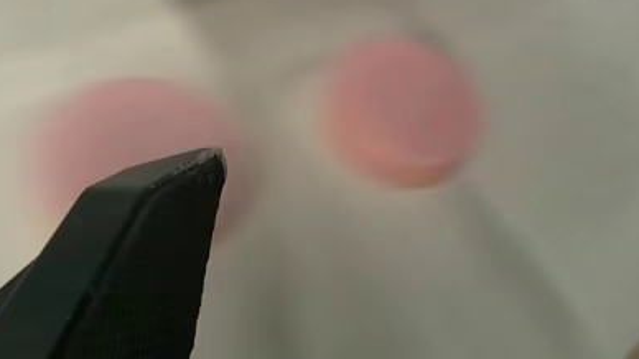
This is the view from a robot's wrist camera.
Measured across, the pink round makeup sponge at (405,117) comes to 53 millimeters.
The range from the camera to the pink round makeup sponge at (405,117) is 222 millimeters.
